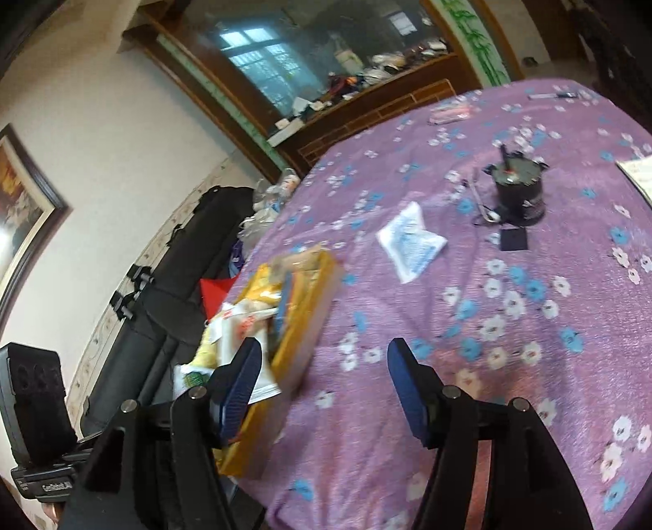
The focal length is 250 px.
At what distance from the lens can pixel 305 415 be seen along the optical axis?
0.209 m

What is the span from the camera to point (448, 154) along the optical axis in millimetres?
367

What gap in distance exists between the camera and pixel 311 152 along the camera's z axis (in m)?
1.389

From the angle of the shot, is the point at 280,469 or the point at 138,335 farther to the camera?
the point at 138,335

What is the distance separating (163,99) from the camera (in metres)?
1.254

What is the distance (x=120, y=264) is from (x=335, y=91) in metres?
1.468

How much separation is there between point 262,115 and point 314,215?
49.01 inches

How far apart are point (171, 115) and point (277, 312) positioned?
6.095 feet

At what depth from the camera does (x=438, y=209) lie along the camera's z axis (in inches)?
11.63

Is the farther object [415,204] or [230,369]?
[415,204]

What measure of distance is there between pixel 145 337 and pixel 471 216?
4.093 feet

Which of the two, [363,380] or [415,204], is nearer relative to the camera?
[363,380]

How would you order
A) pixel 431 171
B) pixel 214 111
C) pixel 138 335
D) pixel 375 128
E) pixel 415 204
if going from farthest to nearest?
1. pixel 214 111
2. pixel 138 335
3. pixel 375 128
4. pixel 431 171
5. pixel 415 204

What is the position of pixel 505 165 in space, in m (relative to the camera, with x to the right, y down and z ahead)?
(0.171, -0.098, 0.184)

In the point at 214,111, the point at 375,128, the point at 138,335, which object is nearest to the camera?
the point at 375,128

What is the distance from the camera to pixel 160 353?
0.914 m

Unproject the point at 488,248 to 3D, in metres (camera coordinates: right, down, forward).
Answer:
(0.162, -0.018, 0.215)

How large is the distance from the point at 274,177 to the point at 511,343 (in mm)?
1754

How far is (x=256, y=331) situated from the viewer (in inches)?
9.81

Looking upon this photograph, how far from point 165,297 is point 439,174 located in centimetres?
120.8

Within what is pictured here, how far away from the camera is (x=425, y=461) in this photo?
0.125 m

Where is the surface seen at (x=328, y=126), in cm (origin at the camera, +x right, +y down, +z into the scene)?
(1.4, -73.8, 120.9)

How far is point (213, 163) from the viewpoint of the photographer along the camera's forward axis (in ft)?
5.224
